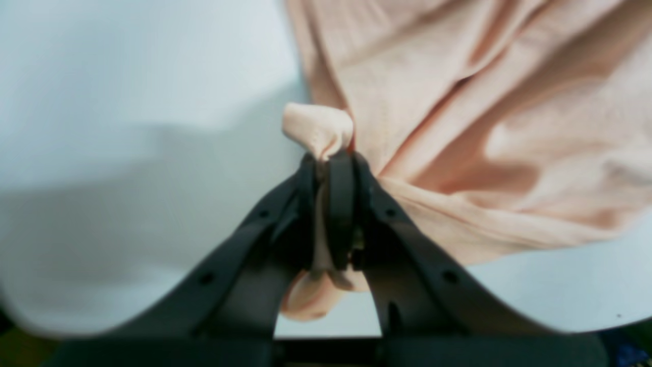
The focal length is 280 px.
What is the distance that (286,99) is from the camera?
0.607 ft

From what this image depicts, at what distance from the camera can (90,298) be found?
0.23m

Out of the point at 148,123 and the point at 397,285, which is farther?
the point at 148,123

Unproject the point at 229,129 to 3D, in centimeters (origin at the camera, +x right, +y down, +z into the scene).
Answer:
(-7.1, -4.0, 19.4)

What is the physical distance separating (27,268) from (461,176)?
13.60 inches

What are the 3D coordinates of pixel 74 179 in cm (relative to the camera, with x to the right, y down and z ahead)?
(-20.2, -0.5, 21.4)

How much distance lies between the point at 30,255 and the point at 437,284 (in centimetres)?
32.1

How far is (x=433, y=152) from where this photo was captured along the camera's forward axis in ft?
0.53

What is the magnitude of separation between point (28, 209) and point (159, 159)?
12.7 centimetres

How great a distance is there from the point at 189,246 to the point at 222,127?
0.310 ft

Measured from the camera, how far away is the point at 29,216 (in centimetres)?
22.1

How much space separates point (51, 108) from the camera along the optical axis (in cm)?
20.9

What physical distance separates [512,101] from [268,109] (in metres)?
0.15

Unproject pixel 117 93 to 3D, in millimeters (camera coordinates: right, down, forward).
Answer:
(-157, -68, 201)

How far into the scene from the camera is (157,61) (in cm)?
19.3

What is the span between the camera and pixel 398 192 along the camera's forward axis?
0.16m

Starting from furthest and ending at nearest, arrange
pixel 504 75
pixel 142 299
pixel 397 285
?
pixel 142 299
pixel 504 75
pixel 397 285

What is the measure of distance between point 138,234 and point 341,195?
7.85 inches

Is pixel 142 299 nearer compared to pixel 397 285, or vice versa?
pixel 397 285

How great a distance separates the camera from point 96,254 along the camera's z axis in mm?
222

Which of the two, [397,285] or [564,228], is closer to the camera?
[397,285]

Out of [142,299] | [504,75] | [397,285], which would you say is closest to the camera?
[397,285]

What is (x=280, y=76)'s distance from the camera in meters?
0.18
